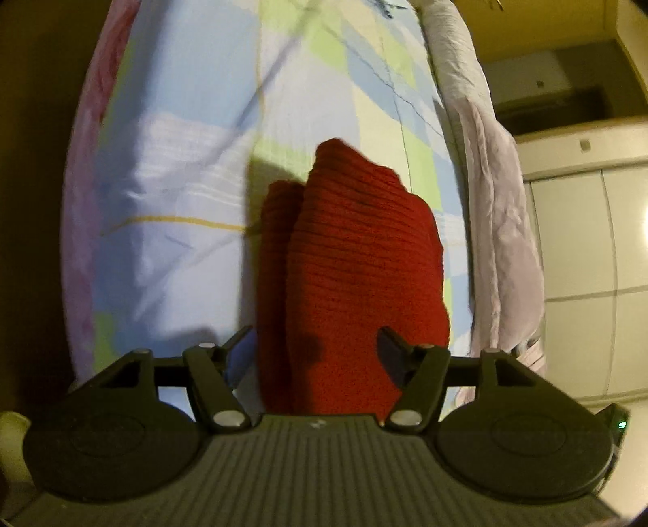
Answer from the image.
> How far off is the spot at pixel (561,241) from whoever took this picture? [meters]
1.559 m.
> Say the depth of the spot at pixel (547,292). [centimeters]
163.1 cm.
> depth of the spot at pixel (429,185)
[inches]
21.4 in.
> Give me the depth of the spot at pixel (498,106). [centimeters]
231.6 cm.
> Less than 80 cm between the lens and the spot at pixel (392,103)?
Yes.
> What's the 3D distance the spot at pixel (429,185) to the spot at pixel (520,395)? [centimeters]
54.4 cm.
